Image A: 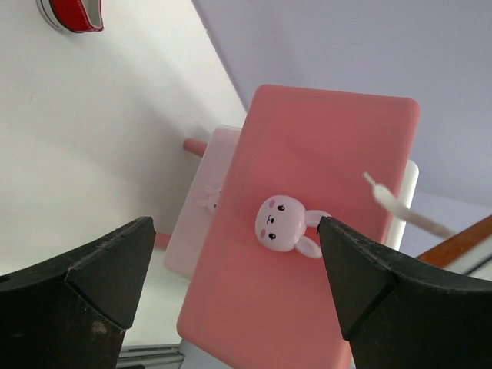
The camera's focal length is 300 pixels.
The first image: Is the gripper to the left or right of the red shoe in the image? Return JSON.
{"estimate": "right"}

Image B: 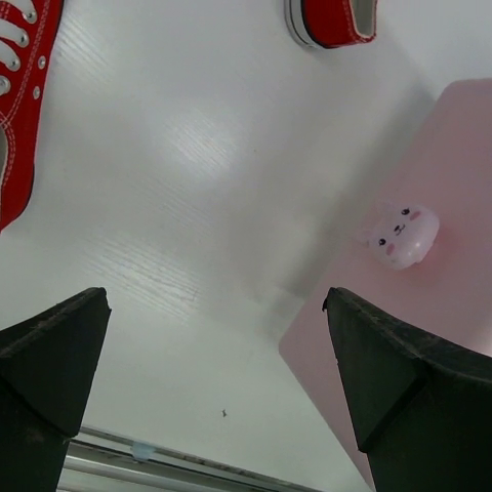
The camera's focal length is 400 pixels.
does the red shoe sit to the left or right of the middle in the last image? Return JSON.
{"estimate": "right"}

